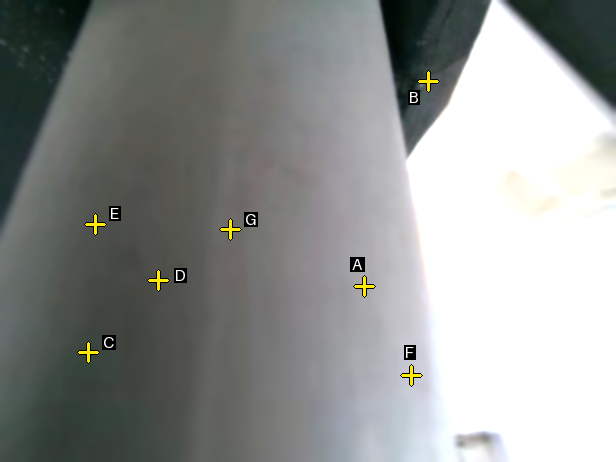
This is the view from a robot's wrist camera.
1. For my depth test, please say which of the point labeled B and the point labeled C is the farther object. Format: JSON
{"answer": "point labeled B"}
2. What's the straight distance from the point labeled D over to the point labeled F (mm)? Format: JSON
{"answer_mm": 32}
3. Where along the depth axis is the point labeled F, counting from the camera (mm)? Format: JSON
{"answer_mm": 48}
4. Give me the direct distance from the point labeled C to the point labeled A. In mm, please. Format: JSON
{"answer_mm": 32}
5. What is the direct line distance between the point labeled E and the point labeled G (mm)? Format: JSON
{"answer_mm": 17}
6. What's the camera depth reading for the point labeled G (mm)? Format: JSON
{"answer_mm": 46}
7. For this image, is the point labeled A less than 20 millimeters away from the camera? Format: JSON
{"answer": false}
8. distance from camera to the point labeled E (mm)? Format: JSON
{"answer_mm": 48}
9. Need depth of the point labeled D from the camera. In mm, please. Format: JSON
{"answer_mm": 43}
